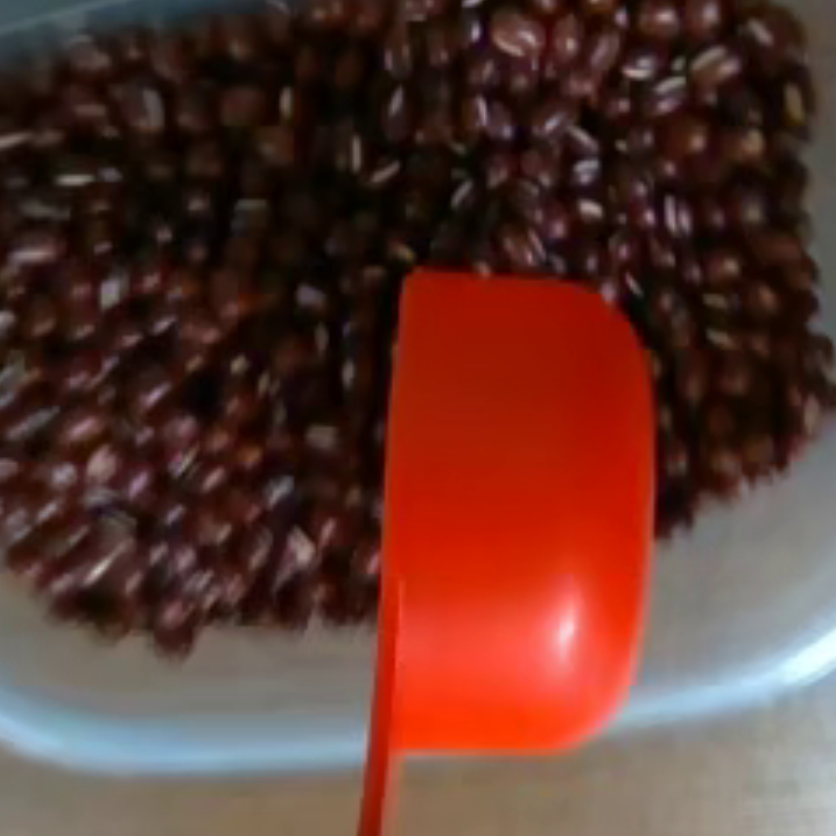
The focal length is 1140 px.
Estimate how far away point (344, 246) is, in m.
0.17
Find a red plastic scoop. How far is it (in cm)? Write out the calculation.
Pixel: (519, 463)
Opposite edges: (383, 585), (645, 604)
Size in pixels = √((645 − 383)² + (604 − 585)²) = 263 px
True size ≈ 2.7 cm
Depth = focal length × true size ÷ size in pixels = 1140 × 2.7 ÷ 263 = 11.7 cm
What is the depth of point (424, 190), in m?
0.17
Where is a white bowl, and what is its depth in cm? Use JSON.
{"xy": [799, 568], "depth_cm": 16.0}
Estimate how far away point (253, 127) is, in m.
0.17
